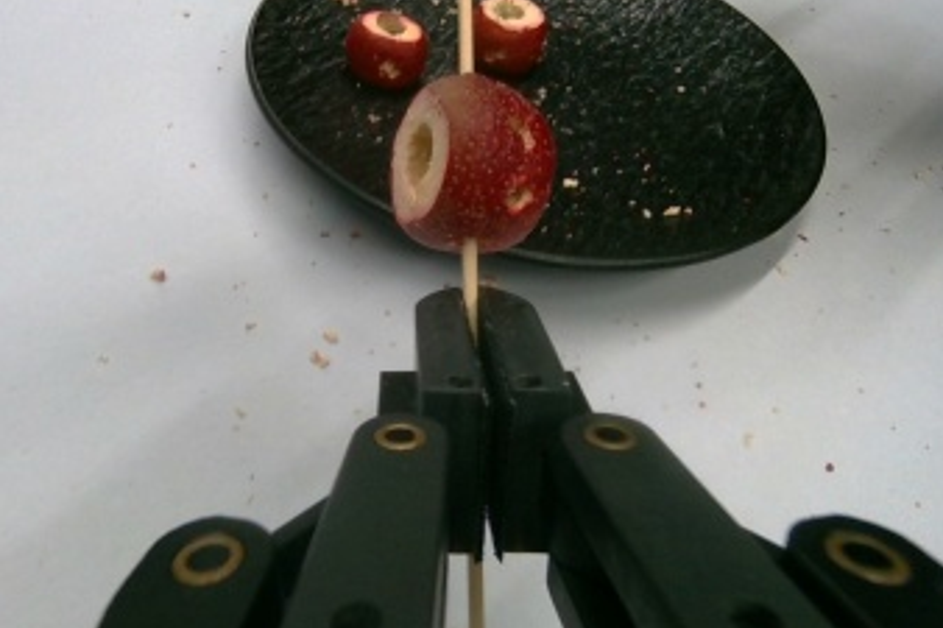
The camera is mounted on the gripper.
Question: Placing a thin print of this photo face down on a lightbox and looking down through the paper, which side would the black round plate at (670, 96) appear on: left or right?
Answer: left

Question: If the wrist turned the camera away from the black round plate at (670, 96), would it be turning right or left?
Answer: left

